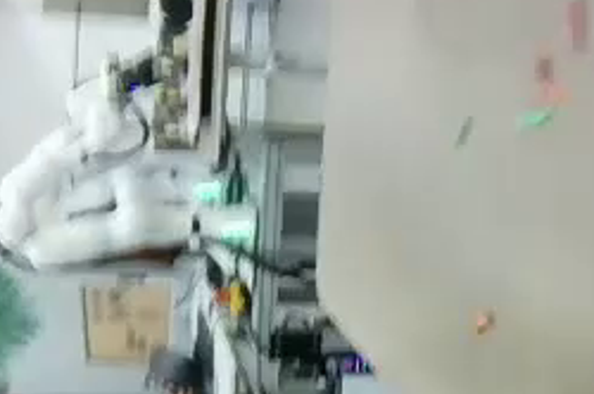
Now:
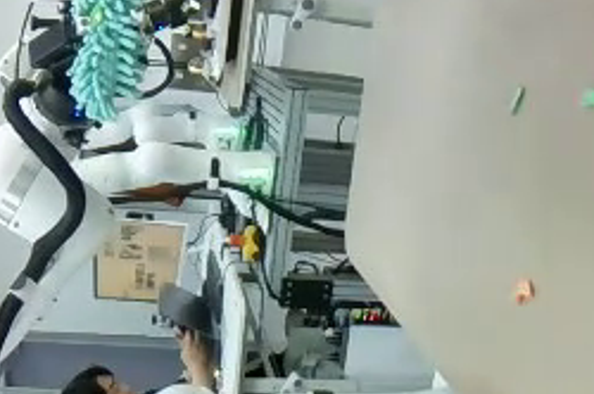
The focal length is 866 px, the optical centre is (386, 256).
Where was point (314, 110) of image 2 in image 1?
[293, 162]
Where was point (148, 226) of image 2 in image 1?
[136, 287]
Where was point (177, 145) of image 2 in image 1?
[157, 205]
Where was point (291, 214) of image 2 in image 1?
[274, 267]
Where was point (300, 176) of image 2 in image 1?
[281, 229]
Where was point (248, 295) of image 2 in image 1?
[238, 351]
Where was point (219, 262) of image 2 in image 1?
[208, 319]
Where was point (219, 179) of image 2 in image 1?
[200, 235]
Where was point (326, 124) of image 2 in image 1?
[304, 175]
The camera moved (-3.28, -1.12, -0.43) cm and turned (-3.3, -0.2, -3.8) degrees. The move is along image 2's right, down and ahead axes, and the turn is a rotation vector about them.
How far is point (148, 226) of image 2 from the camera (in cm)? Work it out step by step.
Match in image 1: (136, 287)
Lens distortion: too large to triangulate
Depth by eye: about 273.5 cm
